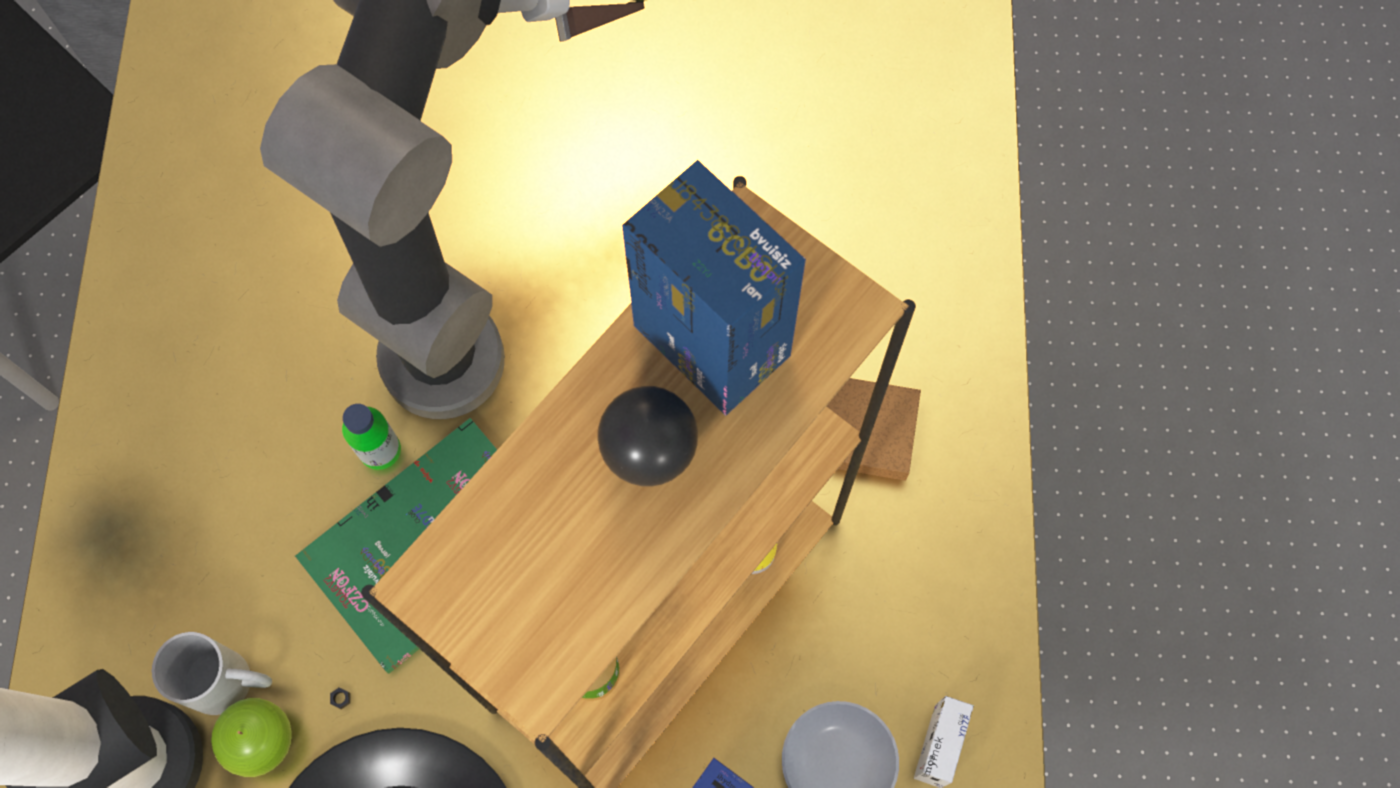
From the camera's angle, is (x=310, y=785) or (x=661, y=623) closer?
(x=661, y=623)

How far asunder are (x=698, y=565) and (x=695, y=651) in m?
0.310

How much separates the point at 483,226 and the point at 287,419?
0.317 metres

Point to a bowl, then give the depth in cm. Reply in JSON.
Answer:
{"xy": [840, 749], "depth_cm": 156.7}

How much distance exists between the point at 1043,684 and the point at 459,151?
131.1 centimetres

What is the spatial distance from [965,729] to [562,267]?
2.261ft

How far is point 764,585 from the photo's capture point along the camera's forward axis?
5.316 ft

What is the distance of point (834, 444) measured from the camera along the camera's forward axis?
1.349m

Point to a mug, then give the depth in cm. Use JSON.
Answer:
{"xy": [198, 670], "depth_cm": 159.5}

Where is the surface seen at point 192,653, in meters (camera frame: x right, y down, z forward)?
(-0.533, 0.272, 1.576)

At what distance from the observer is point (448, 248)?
1757 millimetres

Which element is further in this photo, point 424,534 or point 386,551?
point 386,551

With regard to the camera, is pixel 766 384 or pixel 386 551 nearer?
pixel 766 384

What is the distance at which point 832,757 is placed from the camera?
1.564 meters

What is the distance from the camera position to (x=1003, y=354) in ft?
5.617

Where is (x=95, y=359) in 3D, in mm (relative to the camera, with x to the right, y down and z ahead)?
(-690, -39, 1713)

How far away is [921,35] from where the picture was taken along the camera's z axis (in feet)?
6.061

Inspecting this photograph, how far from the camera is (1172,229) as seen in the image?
270.7cm

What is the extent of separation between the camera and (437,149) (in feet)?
4.084
